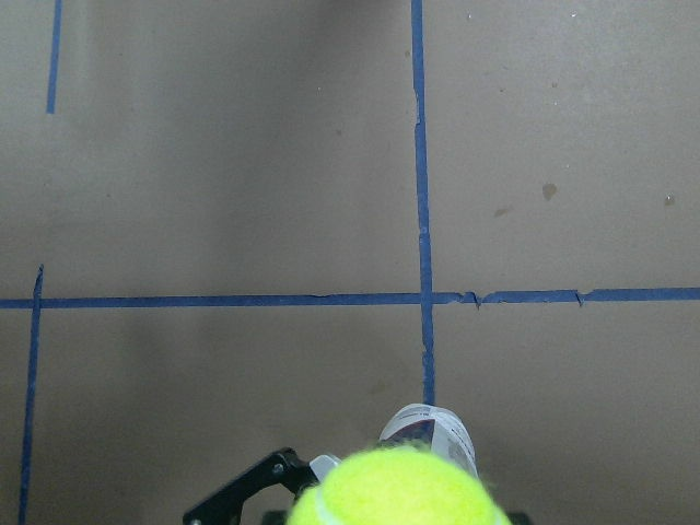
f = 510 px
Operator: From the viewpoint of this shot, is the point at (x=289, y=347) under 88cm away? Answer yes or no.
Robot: Yes
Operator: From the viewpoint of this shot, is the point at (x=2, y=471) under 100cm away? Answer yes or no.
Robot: Yes
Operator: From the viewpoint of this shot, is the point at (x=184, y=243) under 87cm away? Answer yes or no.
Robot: Yes
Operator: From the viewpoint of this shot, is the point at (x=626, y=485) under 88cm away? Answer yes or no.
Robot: Yes
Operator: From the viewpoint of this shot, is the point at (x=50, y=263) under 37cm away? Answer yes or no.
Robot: No
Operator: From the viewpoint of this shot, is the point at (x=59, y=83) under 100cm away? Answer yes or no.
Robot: Yes
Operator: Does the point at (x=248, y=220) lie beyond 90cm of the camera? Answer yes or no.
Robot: No
